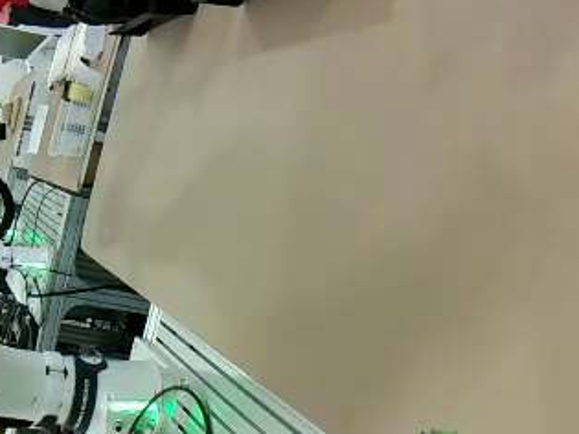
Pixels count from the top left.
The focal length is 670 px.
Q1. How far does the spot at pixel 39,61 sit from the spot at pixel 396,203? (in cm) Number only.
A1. 253.8

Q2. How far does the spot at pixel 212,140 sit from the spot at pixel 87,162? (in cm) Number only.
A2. 128.7

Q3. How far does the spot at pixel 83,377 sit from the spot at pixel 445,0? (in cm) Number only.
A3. 77.2

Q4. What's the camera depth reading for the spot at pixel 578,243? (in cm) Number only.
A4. 31.5

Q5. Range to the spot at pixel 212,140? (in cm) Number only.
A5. 73.8

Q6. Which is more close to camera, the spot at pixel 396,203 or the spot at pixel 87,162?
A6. spot at pixel 396,203

